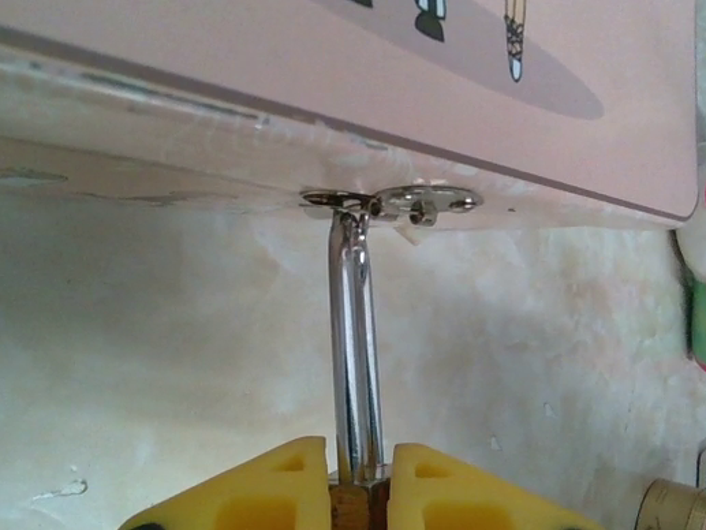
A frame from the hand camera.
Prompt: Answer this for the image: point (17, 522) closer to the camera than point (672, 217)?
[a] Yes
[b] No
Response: [a] Yes

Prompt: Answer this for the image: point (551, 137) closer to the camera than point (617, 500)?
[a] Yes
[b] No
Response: [a] Yes

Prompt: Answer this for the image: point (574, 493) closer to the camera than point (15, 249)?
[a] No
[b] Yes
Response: [a] No

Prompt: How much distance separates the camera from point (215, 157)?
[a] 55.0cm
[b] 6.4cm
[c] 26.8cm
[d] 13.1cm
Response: [b] 6.4cm

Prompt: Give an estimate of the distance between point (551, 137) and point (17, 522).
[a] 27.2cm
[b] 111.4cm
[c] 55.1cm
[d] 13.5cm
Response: [d] 13.5cm

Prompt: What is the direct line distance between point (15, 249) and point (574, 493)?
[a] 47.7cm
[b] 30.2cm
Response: [b] 30.2cm

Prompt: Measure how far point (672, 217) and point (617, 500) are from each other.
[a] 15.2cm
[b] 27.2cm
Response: [b] 27.2cm

